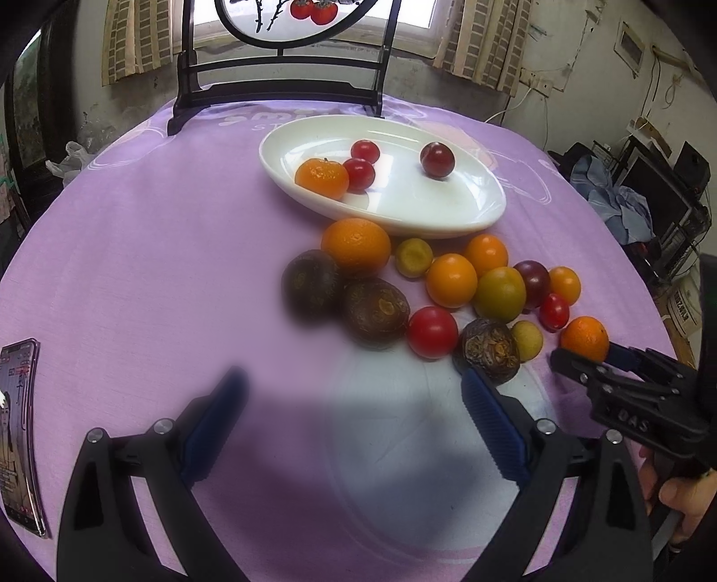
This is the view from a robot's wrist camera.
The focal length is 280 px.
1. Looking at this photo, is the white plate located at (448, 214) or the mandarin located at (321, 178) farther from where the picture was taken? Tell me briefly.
The white plate is more distant.
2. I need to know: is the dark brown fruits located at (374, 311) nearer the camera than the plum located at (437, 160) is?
Yes
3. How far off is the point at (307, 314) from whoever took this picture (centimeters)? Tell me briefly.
Looks like 14.6 cm.
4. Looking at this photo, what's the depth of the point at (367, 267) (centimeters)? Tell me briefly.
Roughly 16.5 cm from the viewpoint.
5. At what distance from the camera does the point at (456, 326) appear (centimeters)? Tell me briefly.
Around 15.0 cm.
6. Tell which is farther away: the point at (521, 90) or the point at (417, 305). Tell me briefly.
The point at (521, 90) is the farther one.
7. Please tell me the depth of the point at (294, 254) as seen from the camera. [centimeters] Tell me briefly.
I'd estimate 19.1 cm.
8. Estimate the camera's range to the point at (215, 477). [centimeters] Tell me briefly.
It's 10.0 cm away.
